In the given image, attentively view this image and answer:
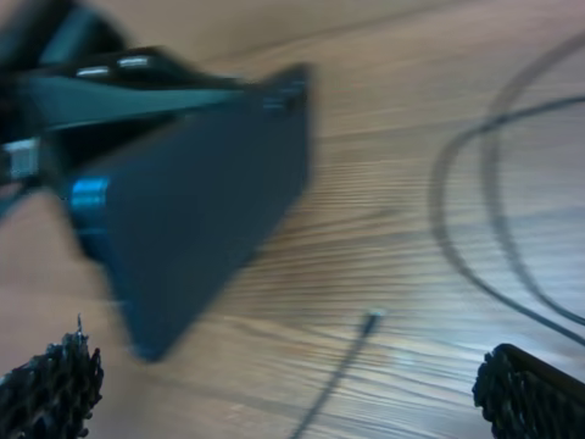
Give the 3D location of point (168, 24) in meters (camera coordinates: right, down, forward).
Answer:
(-0.181, -0.286, 0.580)

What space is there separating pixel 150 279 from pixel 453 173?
325mm

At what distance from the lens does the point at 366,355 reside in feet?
1.154

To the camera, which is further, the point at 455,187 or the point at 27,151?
the point at 455,187

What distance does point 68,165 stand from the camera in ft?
0.593

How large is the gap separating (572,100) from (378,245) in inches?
8.64

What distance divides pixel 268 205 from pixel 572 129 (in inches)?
12.11

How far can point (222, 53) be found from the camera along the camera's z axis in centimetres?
59.2

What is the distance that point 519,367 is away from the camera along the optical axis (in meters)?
0.083

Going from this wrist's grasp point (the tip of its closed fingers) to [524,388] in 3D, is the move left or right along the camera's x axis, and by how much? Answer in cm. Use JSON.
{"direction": "right", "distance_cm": 4.7}

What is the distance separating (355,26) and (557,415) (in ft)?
1.690

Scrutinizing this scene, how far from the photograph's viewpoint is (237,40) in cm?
57.5

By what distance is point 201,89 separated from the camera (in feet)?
0.502

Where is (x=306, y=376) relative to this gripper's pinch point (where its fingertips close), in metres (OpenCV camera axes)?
(0.012, 0.111, 0.274)

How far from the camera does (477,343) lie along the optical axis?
0.317 meters

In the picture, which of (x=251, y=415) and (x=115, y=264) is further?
(x=251, y=415)

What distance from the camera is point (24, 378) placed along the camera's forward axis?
0.072 metres

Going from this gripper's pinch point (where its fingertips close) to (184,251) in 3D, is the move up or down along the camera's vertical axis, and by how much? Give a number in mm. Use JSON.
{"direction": "up", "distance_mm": 23}

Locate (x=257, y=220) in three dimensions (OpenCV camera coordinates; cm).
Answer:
(-1.6, 0.0, 18.8)

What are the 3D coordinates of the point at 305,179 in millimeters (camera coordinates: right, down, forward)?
(8, -23, 230)

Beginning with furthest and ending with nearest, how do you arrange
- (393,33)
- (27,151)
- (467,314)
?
(393,33), (467,314), (27,151)

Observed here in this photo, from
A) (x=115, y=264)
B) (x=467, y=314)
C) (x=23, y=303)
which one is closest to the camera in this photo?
(x=115, y=264)

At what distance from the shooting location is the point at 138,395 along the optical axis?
44.2 centimetres

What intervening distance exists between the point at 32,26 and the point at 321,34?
371 millimetres

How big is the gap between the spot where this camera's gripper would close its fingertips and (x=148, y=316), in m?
0.062

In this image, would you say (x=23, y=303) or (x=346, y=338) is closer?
(x=346, y=338)

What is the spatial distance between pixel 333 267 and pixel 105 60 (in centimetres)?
28.1
